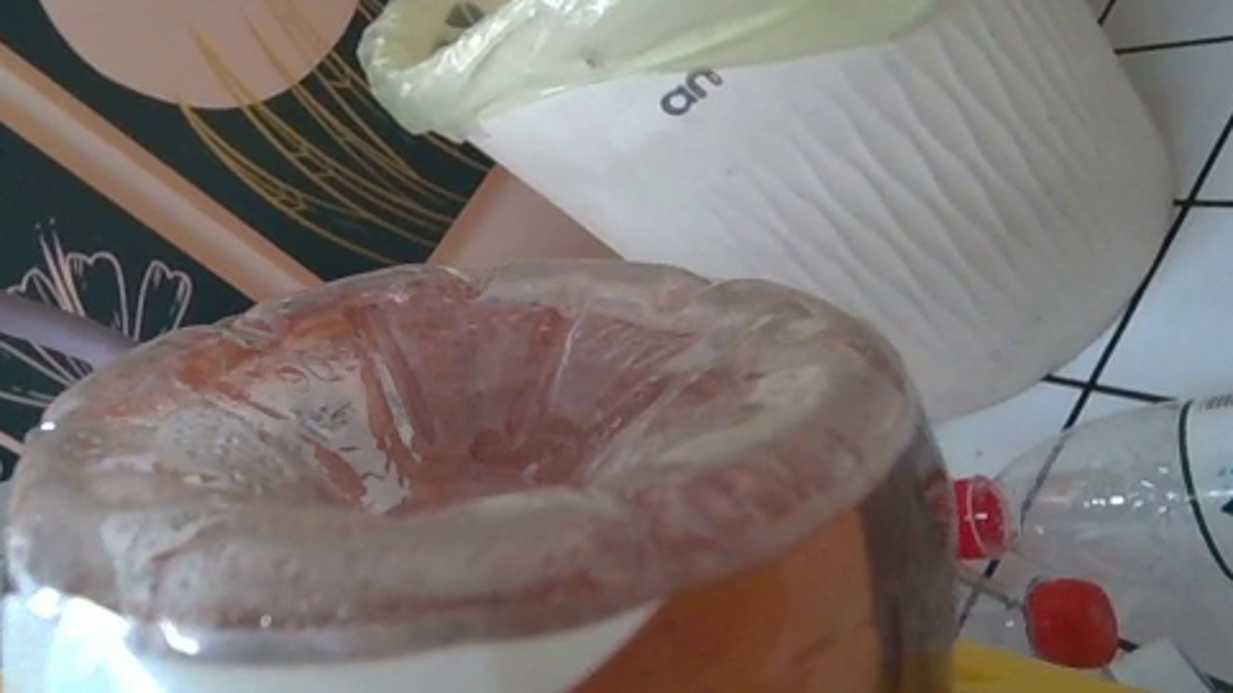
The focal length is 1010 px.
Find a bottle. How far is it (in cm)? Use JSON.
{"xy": [1165, 494], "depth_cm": 33.2}
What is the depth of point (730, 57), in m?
0.34
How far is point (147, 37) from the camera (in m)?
0.71
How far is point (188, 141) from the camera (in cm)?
73.2
